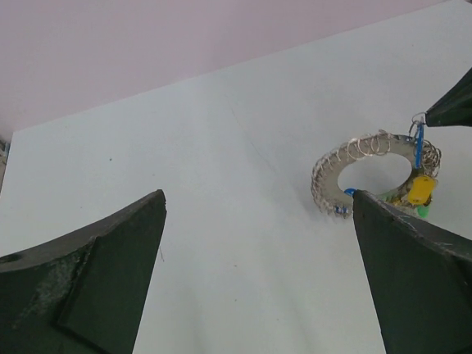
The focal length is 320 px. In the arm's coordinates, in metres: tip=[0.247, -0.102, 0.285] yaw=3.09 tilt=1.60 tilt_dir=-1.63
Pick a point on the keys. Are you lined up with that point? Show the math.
Keys: at (419, 182)
Where the gripper would land, going straight down: (286, 338)
Offset right in the image: about 0.160 m
Offset up in the image: about 0.125 m
Image right, in the arm's axes = (cos(yaw), sin(yaw)) = (cos(3.09), sin(3.09)) = (-0.999, 0.052)
Image up, in the arm's axes = (-sin(yaw), cos(yaw)) = (-0.052, -0.999)
Move = offset right * image right + offset up * image up = 0.160 * (-0.999, 0.052) + 0.125 * (-0.052, -0.999) = (-0.166, -0.117) m
New position = tip + move = (0.247, -0.102) + (-0.166, -0.117) = (0.081, -0.219) m
Distance to move = sqrt((-0.166)^2 + (-0.117)^2) = 0.203 m
Lined up (within 0.02 m)? 0.203 >= 0.02, so no
